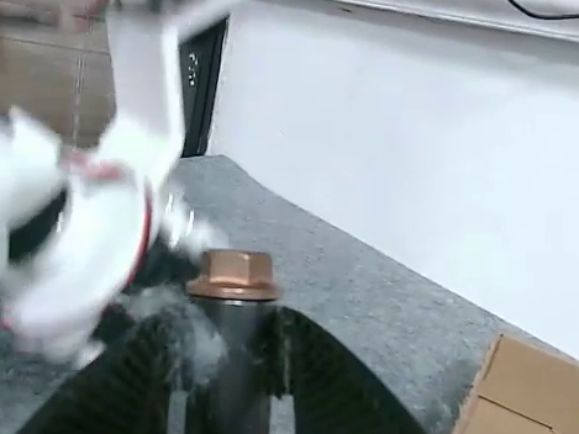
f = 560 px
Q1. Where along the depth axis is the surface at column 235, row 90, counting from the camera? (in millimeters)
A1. 748

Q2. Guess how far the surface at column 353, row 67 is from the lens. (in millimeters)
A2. 603

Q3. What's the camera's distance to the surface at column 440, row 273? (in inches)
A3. 21.9

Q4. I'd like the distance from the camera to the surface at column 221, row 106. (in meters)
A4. 0.774

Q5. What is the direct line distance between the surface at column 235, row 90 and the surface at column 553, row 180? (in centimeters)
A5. 42.5

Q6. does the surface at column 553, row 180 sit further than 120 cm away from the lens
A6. No.

